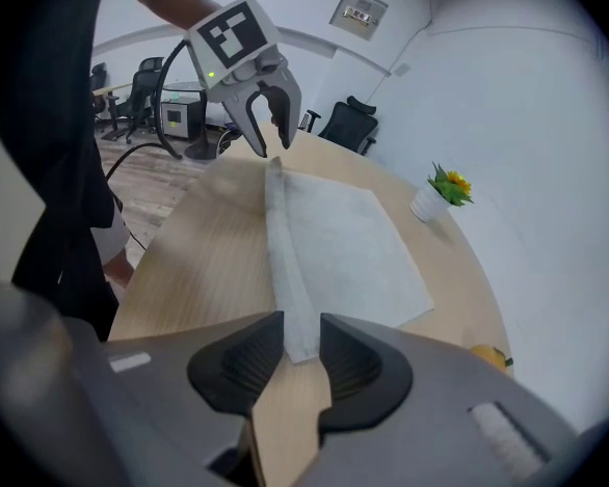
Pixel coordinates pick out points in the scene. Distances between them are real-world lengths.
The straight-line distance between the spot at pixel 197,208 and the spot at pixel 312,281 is 17.3 cm.
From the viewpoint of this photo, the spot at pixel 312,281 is 17.6 cm away.
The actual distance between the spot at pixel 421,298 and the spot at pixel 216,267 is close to 30.5 cm.
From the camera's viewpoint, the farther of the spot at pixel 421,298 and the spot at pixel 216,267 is the spot at pixel 421,298.
